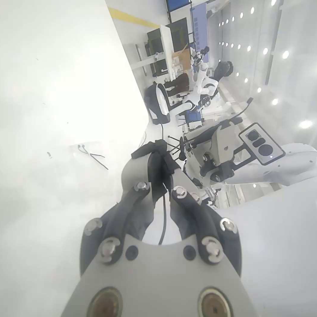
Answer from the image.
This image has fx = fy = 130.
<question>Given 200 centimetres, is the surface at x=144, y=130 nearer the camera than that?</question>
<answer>yes</answer>
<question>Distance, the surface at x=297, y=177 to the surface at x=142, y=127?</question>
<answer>About 57.0 centimetres, straight-line.</answer>
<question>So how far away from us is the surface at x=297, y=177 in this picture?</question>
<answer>The surface at x=297, y=177 sits about 37.1 centimetres away.</answer>
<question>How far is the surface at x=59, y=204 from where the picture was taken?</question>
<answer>It's roughly 24.9 centimetres from the lens.</answer>
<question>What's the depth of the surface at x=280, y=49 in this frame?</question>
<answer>I'd estimate 369.0 centimetres.</answer>
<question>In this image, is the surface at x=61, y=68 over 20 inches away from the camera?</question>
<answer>no</answer>
